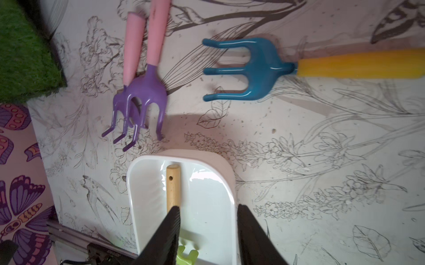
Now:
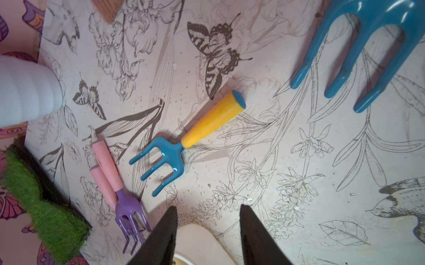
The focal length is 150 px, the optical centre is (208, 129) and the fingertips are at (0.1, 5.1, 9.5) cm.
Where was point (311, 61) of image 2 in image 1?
out of view
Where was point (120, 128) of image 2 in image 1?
out of view
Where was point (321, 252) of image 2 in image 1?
[331, 246]
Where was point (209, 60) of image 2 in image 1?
out of view
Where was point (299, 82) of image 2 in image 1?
out of view
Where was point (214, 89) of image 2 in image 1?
[387, 33]
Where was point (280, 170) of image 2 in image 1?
[368, 162]
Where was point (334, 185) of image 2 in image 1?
[406, 204]
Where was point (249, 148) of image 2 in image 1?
[358, 123]
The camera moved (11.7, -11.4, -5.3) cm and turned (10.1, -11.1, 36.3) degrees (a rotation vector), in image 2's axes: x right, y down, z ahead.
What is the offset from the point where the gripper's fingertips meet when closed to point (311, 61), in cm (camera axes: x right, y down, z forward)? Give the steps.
Match in image 1: out of view, so can't triangulate
Estimated depth ~ 14.0 cm
Right of the camera ~ 9.6 cm
Down from the camera ~ -6.0 cm
From the fingertips = (right, down, depth) - fingertips = (9.6, -6.0, 14.0) - (0.1, 5.1, 9.5) = (9.5, -11.1, 4.5) cm
Is that point where the fingertips would close? no
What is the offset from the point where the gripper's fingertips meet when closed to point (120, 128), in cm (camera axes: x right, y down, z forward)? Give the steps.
Match in image 1: out of view, so can't triangulate
Estimated depth ~ 28.1 cm
Right of the camera = (x - centre x) * depth / focal length = (120 - 208) * 28.1 / 150 = -16.5 cm
Down from the camera = (y - centre y) * depth / focal length = (128 - 129) * 28.1 / 150 = -0.2 cm
From the fingertips = (right, down, depth) - fingertips = (-16.5, -0.2, 28.1) - (0.1, 5.1, 9.5) = (-16.6, -5.3, 18.6) cm
Is that point where the fingertips would close? no
